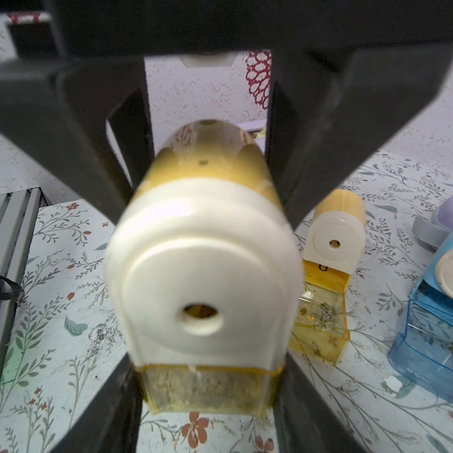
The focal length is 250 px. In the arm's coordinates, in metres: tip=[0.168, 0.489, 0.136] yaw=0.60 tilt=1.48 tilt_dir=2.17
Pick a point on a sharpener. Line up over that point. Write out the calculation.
Sharpener: at (202, 274)
Going straight down, the gripper lands at: (208, 366)
Gap right in the image ≈ 0.001 m
Gap up in the image ≈ -0.018 m, after correcting for the viewing angle (in raw pixels, the point is above the landing spot)
Image right, in the arm's axes = (cos(yaw), sin(yaw)) = (cos(0.60), sin(0.60)) = (0.825, 0.565)
Image up, in the arm's axes = (-sin(yaw), cos(yaw)) = (-0.565, 0.825)
Move = gap right · image right + gap up · image up = 0.001 · (0.825, 0.565) + (-0.018) · (-0.565, 0.825) = (0.011, -0.014) m
Goal = tip + move = (0.168, 0.489) + (0.011, -0.014) = (0.179, 0.475) m
Distance to move = √(0.011² + (-0.014)²) = 0.018 m
Already lined up (within 0.02 m)? 0.018 < 0.02, so yes
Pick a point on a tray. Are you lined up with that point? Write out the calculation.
Tray: at (181, 386)
Going straight down, the gripper lands at: (208, 366)
Gap right in the image ≈ -0.008 m
Gap up in the image ≈ -0.013 m
Image right, in the arm's axes = (cos(yaw), sin(yaw)) = (cos(0.60), sin(0.60)) = (0.825, 0.565)
Image up, in the arm's axes = (-sin(yaw), cos(yaw)) = (-0.565, 0.825)
Move = gap right · image right + gap up · image up = -0.008 · (0.825, 0.565) + (-0.013) · (-0.565, 0.825) = (0.001, -0.015) m
Goal = tip + move = (0.168, 0.489) + (0.001, -0.015) = (0.169, 0.474) m
Distance to move = √(0.001² + (-0.015)²) = 0.015 m
Lined up (within 0.02 m)? 0.015 < 0.02, so yes
